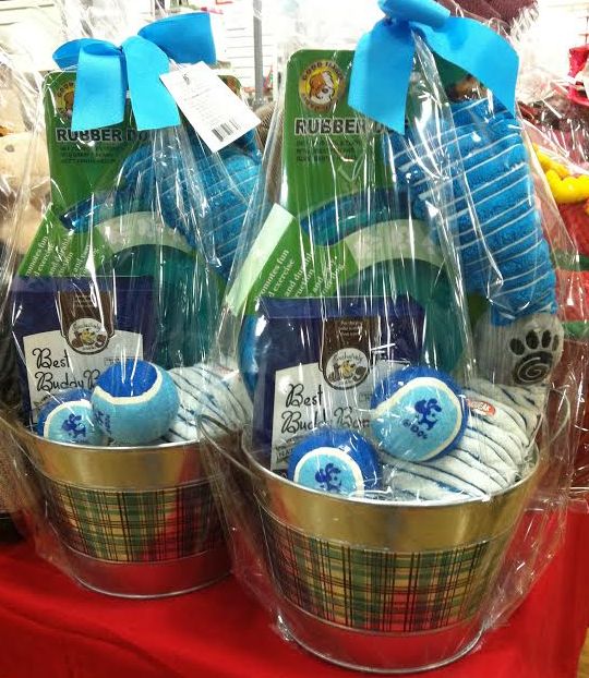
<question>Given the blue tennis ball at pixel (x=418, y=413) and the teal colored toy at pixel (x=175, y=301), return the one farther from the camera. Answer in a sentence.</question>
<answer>Out of the blue tennis ball at pixel (x=418, y=413) and the teal colored toy at pixel (x=175, y=301), the one further from the camera is the teal colored toy.</answer>
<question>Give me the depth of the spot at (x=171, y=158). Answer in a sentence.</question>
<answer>The distance from the camera to the spot at (x=171, y=158) comes out to 87.2 centimetres.</answer>
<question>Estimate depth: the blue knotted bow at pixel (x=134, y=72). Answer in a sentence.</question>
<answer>The distance from the camera to the blue knotted bow at pixel (x=134, y=72) is 83.4 centimetres.</answer>
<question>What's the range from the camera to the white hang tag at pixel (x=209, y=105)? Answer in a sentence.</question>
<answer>From the lens, the white hang tag at pixel (x=209, y=105) is about 84.3 centimetres away.</answer>
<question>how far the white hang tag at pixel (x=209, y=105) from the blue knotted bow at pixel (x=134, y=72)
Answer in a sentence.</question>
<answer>Taking depth into account, the white hang tag at pixel (x=209, y=105) and the blue knotted bow at pixel (x=134, y=72) are 6.5 centimetres apart.</answer>
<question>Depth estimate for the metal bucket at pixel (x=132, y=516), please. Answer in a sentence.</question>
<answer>The z-distance from the camera to the metal bucket at pixel (x=132, y=516) is 79.8 centimetres.</answer>
